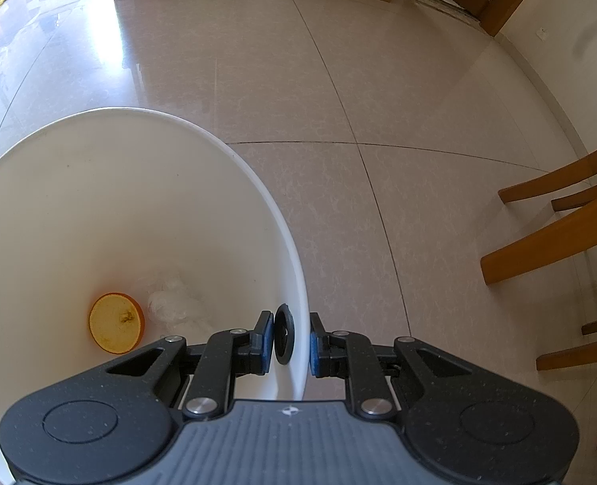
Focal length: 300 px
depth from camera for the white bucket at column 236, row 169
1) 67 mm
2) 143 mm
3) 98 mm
2
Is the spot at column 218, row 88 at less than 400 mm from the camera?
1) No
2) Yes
1
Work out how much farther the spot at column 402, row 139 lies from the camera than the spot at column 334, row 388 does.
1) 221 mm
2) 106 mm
1
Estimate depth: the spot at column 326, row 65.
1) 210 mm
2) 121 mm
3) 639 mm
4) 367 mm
3
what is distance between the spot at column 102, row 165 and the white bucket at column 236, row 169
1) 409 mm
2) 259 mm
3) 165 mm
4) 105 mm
4
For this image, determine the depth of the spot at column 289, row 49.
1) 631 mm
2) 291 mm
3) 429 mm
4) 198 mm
1
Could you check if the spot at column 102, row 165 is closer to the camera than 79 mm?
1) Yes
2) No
2
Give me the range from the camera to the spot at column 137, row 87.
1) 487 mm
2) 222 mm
1
